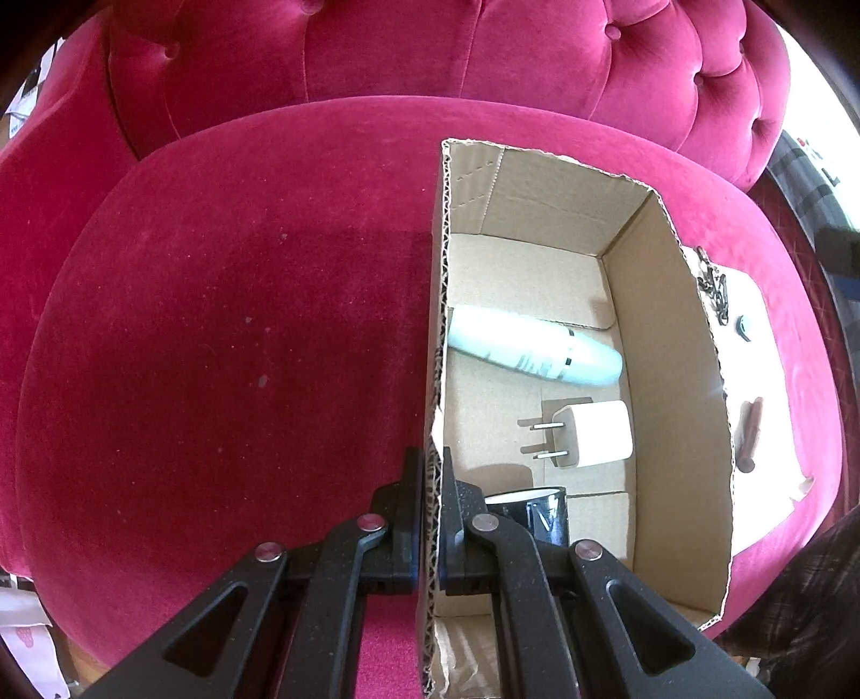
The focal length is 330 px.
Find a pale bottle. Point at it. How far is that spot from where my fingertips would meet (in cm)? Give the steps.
Where the fingertips would meet: pixel (425, 457), depth ~ 13.1 cm
Pale bottle: pixel (532, 347), depth ~ 13.6 cm
Ahead = object depth - fingertip depth = 13.6 - 13.1 = 0.5 cm
Right of the fingertips ~ 4.6 cm
Down from the fingertips ~ -4.5 cm
Distance = sqrt(ahead**2 + right**2 + down**2) = sqrt(0.5**2 + 4.6**2 + (-4.5)**2) = 6.5 cm
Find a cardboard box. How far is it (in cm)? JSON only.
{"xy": [672, 344], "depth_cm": 12.0}
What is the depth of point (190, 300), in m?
0.154
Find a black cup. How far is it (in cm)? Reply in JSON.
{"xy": [532, 511], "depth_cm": 10.7}
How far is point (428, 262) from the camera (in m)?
0.170
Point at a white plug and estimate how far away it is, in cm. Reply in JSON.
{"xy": [592, 433], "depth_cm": 12.0}
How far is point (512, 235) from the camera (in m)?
0.170
